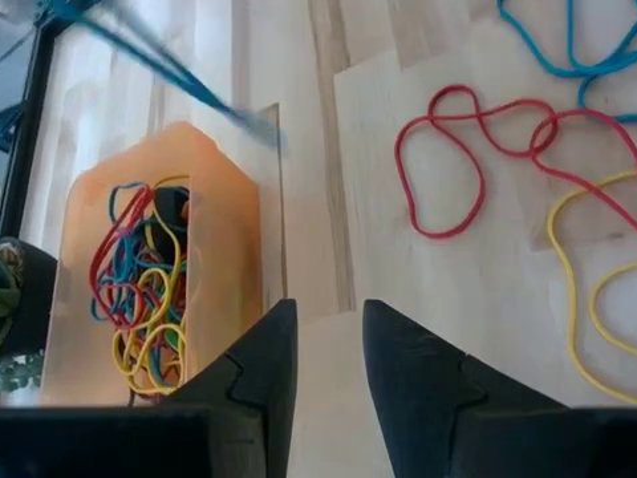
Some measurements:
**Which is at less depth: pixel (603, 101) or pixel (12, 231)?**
Pixel (603, 101)

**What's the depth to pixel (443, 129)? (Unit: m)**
0.233 m

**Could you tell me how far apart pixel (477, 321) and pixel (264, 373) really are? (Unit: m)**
0.155 m

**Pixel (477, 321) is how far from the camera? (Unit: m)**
0.199 m

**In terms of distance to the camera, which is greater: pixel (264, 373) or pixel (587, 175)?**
Pixel (587, 175)

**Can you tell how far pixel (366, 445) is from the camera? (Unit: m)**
0.209 m

